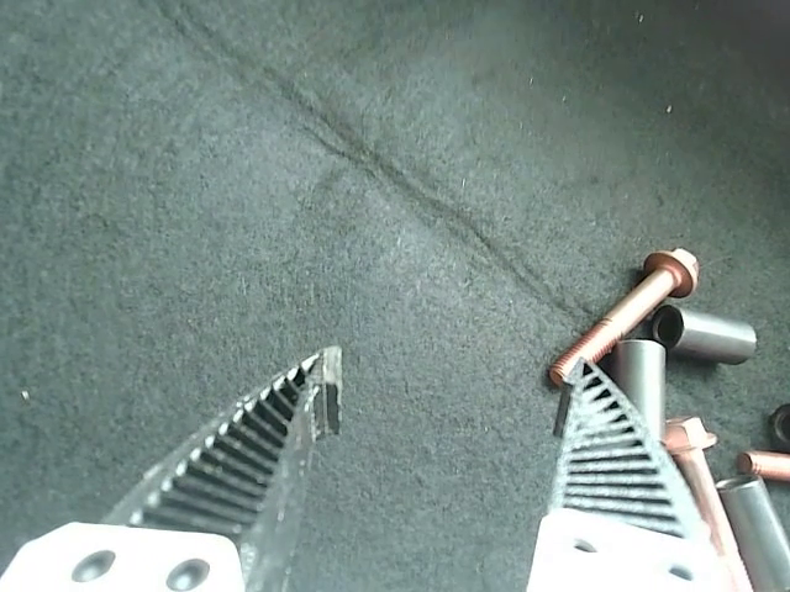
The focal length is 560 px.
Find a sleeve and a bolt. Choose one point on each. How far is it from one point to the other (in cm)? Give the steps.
Sleeve: pixel (704, 333), depth ≈ 19.2 cm
Bolt: pixel (623, 315), depth ≈ 19.0 cm
Difference in the image plane ≈ 2.9 cm
Depth difference = 19.2 − 19.0 = 0.2 cm
Straight-line distance = √(difference in the image plane² + depth difference²) = √(2.9² + 0.2²) = 2.9 cm
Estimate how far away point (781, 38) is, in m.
0.290
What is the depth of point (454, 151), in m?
0.200
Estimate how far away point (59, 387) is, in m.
0.140
